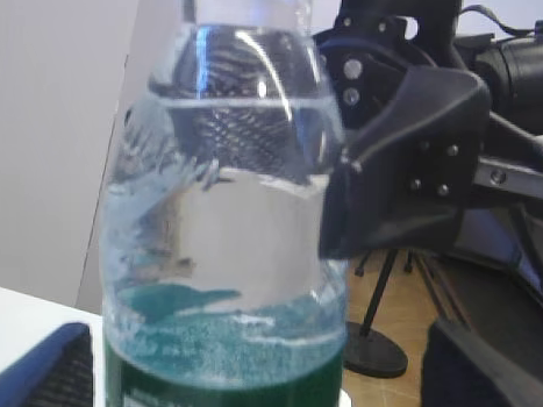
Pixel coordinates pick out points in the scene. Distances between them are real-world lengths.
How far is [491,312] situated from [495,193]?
10.069ft

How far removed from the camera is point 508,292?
3.461 meters

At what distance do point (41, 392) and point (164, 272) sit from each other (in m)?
0.032

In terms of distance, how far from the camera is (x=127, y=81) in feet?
5.789

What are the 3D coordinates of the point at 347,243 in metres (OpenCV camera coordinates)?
(0.017, 0.009, 0.128)

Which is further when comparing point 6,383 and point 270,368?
point 270,368

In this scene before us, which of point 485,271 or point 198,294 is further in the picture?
point 485,271

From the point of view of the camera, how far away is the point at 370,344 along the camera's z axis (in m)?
2.486

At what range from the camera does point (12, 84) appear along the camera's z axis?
1.688 meters

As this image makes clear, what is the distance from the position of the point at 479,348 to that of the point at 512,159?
120mm

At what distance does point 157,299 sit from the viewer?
11.3 cm

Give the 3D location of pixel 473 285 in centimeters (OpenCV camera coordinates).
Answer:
(117.9, 48.0, 340.2)

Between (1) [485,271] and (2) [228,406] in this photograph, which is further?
(1) [485,271]

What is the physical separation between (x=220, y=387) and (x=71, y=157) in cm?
177.7

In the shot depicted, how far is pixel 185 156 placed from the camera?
114 mm

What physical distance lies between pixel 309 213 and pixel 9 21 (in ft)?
5.866

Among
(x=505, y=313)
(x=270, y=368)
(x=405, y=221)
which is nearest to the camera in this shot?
(x=270, y=368)

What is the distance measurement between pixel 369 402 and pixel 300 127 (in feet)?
6.741

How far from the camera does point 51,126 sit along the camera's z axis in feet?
5.681

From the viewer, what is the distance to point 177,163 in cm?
11.4

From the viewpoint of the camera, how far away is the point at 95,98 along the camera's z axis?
1735 mm

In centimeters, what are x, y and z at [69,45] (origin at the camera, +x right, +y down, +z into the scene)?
(-59.8, -46.6, 168.2)

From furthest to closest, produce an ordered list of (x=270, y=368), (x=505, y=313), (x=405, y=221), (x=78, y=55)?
(x=505, y=313) → (x=78, y=55) → (x=405, y=221) → (x=270, y=368)
